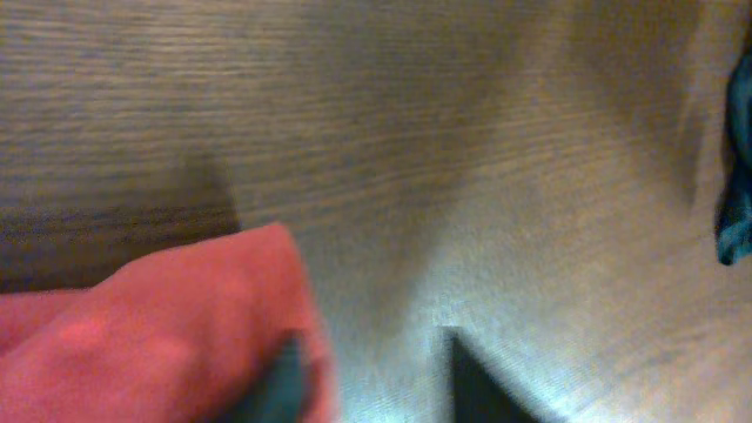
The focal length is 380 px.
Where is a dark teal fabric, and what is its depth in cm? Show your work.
Position in the image: (734, 221)
Edge pixels: (734, 72), (734, 262)
Apparent size = 262 - 72 = 190 px
Physical size ≈ 16.5 cm
Distance from the camera = focal length · physical size / apparent size = 380 · 16.5 / 190 = 33.0 cm
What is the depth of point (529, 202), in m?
0.216
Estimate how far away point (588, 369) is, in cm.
25.0
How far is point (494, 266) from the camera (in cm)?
20.6
